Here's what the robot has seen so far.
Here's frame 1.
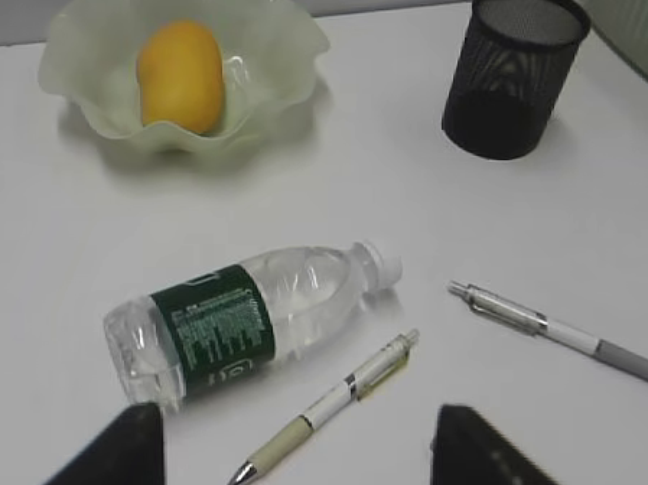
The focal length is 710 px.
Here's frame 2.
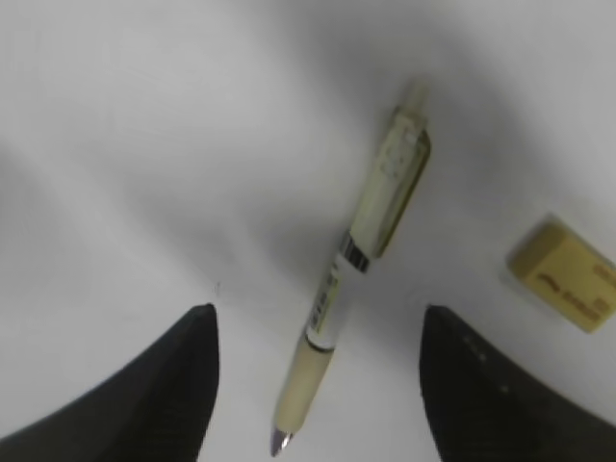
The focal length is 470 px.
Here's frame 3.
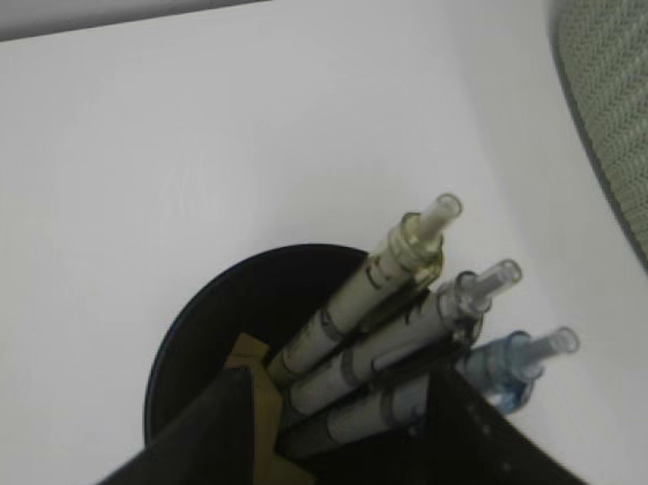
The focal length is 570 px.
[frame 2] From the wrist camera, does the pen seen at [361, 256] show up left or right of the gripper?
right
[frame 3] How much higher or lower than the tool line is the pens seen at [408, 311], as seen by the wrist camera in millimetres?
up by 11
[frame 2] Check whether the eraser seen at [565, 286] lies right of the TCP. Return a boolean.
True
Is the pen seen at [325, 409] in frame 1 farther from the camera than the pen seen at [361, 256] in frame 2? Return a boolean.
True
